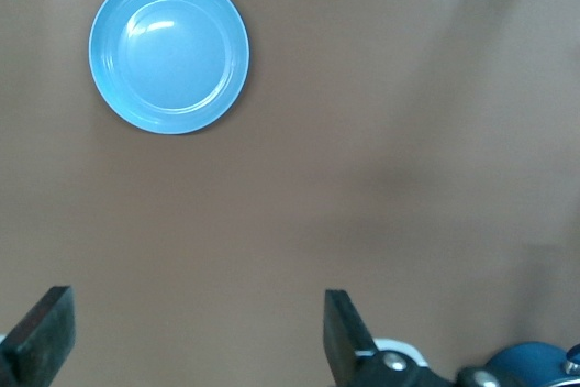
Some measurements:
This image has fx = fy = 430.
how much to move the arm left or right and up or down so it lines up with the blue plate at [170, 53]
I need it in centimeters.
left 6.2 centimeters / up 13.1 centimeters
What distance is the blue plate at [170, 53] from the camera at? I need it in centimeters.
~54.2 centimeters
